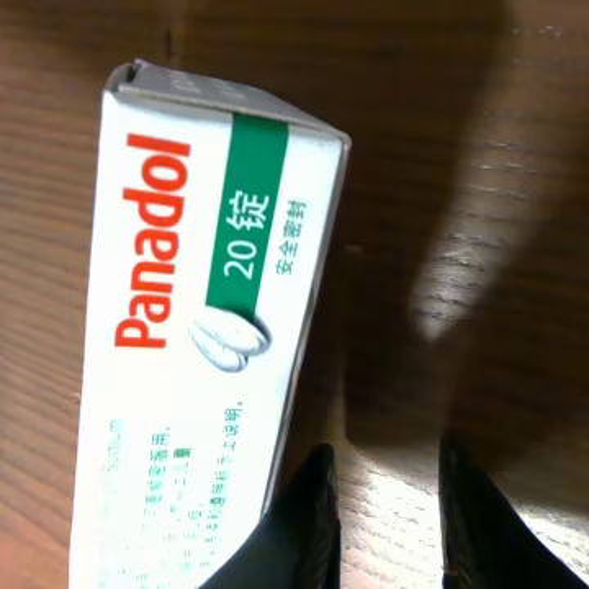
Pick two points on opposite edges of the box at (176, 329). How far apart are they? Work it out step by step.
Real span ~ 2.8 cm
Edge pixels: (85, 322), (305, 340)
Span in the image = sqrt((305 - 85)**2 + (340 - 322)**2) = 221 px
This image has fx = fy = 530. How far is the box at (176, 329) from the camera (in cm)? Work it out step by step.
Distance from the camera = focal length * real span / span in the image = 530 * 2.8 / 221 = 6.7 cm
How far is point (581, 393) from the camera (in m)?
0.085
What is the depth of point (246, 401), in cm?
7.7
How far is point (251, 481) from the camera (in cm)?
8.3
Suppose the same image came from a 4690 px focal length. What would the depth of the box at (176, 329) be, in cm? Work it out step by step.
Distance from the camera = focal length * real span / span in the image = 4690 * 2.8 / 221 = 59.4 cm
